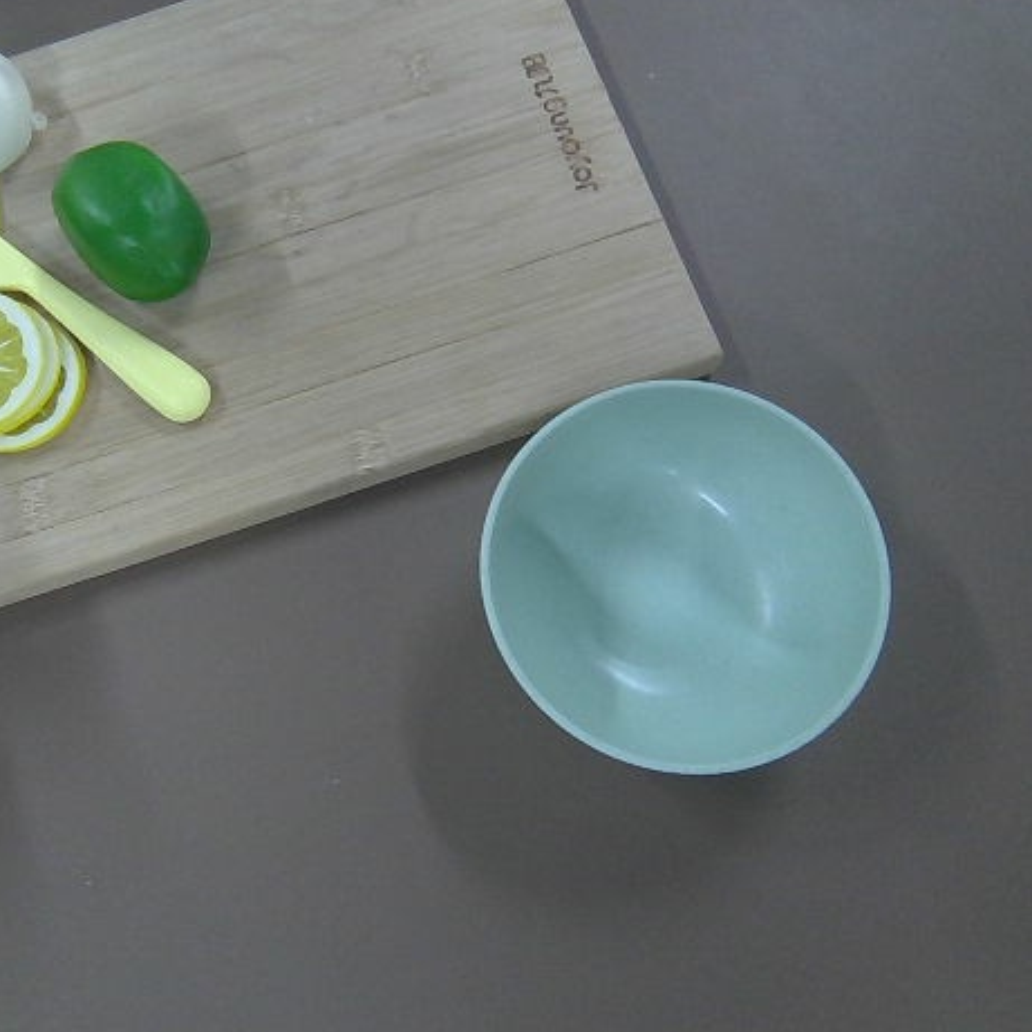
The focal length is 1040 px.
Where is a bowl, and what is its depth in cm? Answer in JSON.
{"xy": [686, 554], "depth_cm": 40.9}
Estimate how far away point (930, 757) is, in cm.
38.6
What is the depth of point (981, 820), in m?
0.379
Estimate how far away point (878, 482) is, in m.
0.412
